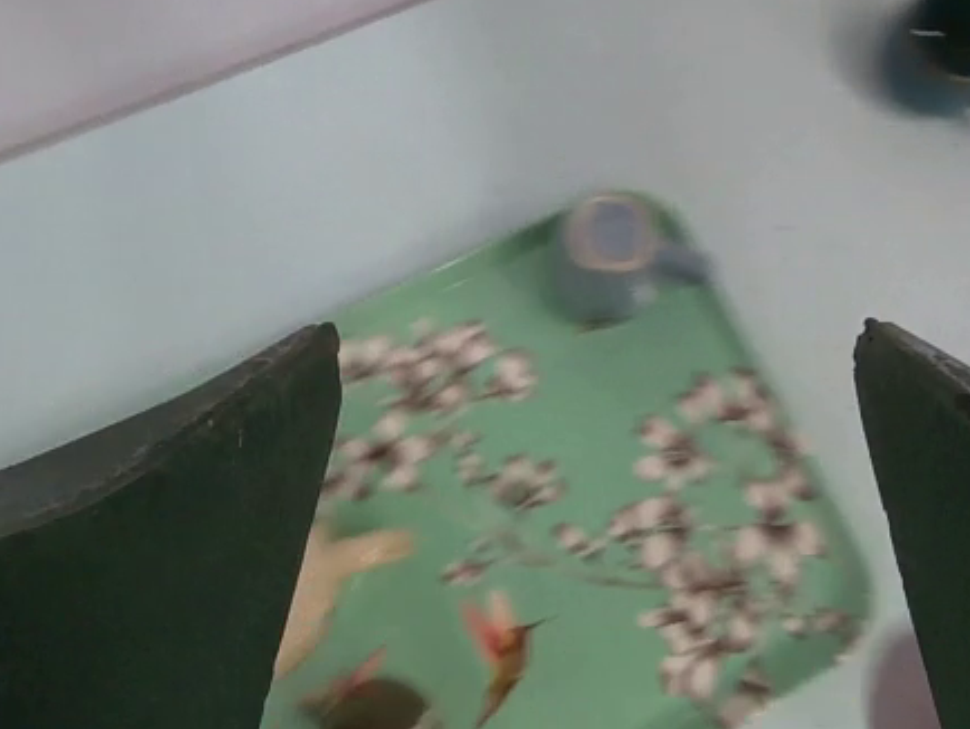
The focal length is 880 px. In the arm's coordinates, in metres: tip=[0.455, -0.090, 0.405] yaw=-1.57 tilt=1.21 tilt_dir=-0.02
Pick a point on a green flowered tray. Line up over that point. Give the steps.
Green flowered tray: pixel (613, 488)
Spot straight below the gripper: (565, 482)
Error right in the picture ≈ 0.028 m
Error up in the picture ≈ -0.004 m
Picture right, in the arm's axes = (cos(yaw), sin(yaw)) = (cos(-1.57), sin(-1.57)) = (0.001, -1.000)
Picture up, in the arm's axes = (-sin(yaw), cos(yaw)) = (1.000, 0.001)
Move = error right × picture right + error up × picture up = 0.028 × (0.001, -1.000) + (-0.004) × (1.000, 0.001) = (-0.004, -0.028) m
New position = tip + move = (0.455, -0.090) + (-0.004, -0.028) = (0.451, -0.118) m
Distance to move = √((-0.004)² + (-0.028)²) = 0.028 m
Already lined up (within 0.02 m)? 0.028 ≥ 0.02, so no
